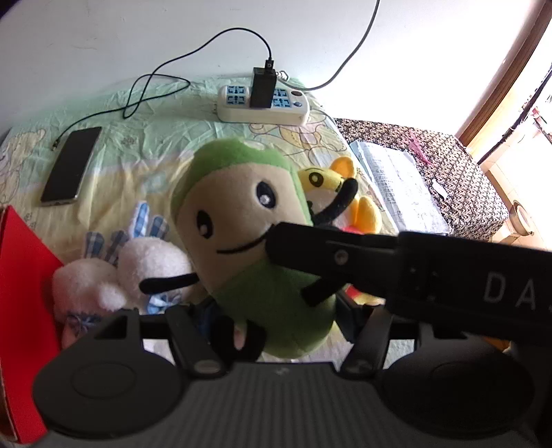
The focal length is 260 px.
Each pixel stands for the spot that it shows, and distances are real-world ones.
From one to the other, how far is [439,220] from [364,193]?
1.120 feet

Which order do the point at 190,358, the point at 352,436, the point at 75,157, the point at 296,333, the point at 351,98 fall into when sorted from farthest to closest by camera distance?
the point at 351,98
the point at 75,157
the point at 296,333
the point at 190,358
the point at 352,436

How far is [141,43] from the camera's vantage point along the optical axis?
359 mm

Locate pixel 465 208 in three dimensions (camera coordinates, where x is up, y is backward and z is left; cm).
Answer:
(6.6, -69.0, -58.9)

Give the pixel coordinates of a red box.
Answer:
[24, 293]

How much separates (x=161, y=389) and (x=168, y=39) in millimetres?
581

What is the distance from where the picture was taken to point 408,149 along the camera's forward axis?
0.758m

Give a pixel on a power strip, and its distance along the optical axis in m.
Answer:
(263,116), 0.424 m

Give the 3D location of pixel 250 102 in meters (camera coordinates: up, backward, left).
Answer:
(0.212, -0.393, 0.058)

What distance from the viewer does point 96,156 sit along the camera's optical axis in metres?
0.319

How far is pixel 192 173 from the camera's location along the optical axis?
0.117m

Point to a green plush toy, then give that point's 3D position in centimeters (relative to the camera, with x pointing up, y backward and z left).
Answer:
[248, 221], at (0.3, -11.1, 1.6)

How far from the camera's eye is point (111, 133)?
35.0 centimetres

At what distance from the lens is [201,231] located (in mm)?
116

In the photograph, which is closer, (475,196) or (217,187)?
(217,187)

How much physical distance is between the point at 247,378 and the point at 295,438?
22 mm

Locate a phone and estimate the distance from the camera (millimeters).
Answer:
[71, 165], 290 millimeters

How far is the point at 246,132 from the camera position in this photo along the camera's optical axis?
417 mm

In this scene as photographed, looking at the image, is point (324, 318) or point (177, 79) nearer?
point (324, 318)

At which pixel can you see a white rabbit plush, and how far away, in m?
(138, 265), 0.185 m

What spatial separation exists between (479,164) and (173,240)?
1.618 meters

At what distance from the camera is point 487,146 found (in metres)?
1.046
